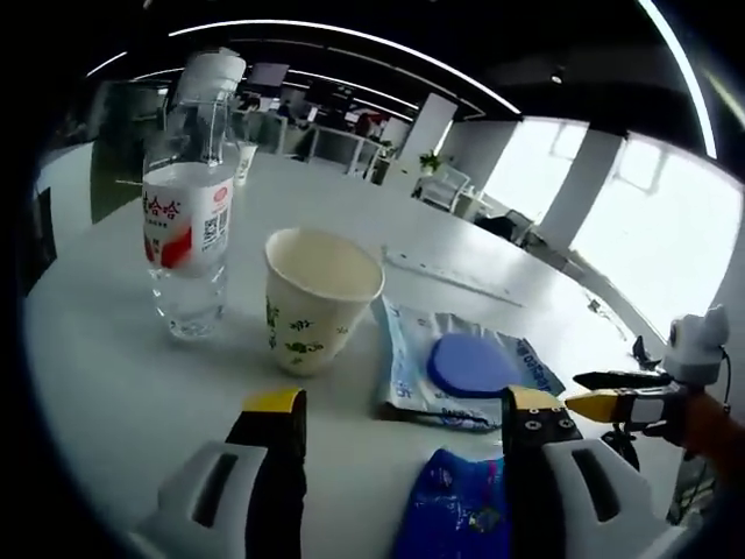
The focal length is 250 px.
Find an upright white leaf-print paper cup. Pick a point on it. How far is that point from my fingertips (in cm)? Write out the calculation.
Where the fingertips would meet: pixel (392, 381), depth ≈ 12.4 cm
Upright white leaf-print paper cup: pixel (320, 297), depth ≈ 10.9 cm
Forward = object depth − fingertip depth = 10.9 − 12.4 = -1.5 cm
Right of the fingertips ≈ -3.2 cm
Down from the fingertips ≈ -4.6 cm
Total distance = √(forward² + right² + down²) = √((-1.5)² + (-3.2)² + (-4.6)²) = 5.8 cm
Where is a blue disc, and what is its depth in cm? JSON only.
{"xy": [466, 370], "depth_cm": 20.6}
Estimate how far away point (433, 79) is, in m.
3.706
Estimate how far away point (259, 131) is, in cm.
159.5
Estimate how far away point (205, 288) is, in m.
0.113
